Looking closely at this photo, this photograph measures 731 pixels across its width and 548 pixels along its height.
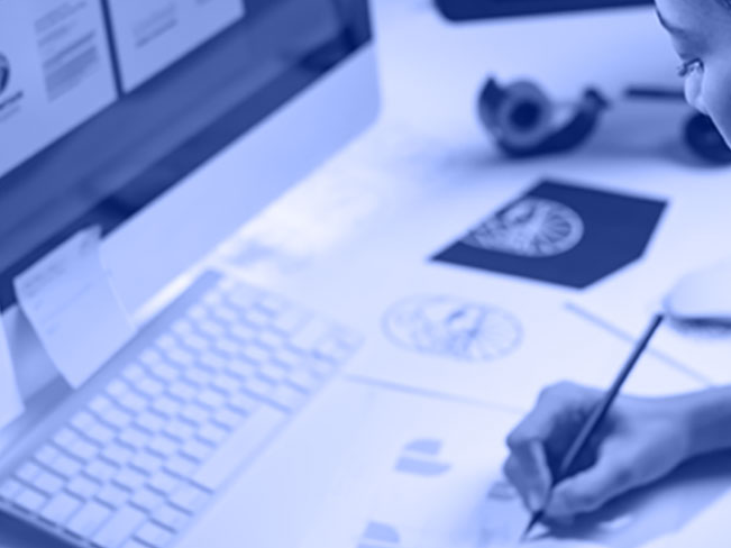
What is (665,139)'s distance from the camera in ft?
5.07

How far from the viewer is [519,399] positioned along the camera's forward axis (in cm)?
120

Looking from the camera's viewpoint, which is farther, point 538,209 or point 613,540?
point 538,209

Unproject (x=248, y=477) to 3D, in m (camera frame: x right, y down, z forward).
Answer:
(-0.08, 0.13, 1.15)

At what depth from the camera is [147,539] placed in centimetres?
108

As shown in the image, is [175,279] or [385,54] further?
[385,54]

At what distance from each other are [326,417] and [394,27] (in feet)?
2.17

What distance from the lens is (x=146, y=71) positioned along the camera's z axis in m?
1.18

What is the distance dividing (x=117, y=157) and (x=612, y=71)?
650mm

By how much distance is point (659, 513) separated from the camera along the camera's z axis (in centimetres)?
108

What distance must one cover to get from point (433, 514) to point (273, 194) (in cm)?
33

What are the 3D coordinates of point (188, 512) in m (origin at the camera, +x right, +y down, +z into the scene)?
(-0.11, 0.15, 1.10)

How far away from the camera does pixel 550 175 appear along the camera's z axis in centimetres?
149

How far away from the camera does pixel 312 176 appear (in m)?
1.53

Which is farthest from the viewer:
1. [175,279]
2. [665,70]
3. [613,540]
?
[665,70]

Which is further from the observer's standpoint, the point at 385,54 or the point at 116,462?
the point at 385,54

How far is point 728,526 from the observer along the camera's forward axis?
41.9 inches

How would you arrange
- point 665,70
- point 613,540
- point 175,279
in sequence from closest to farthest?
point 613,540 < point 175,279 < point 665,70

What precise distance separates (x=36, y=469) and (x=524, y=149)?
1.89 feet

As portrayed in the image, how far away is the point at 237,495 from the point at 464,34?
741 millimetres

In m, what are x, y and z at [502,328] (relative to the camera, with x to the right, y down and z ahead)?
(0.10, 0.04, 1.28)

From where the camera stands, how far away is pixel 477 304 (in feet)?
4.29

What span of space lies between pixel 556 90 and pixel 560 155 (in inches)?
4.7
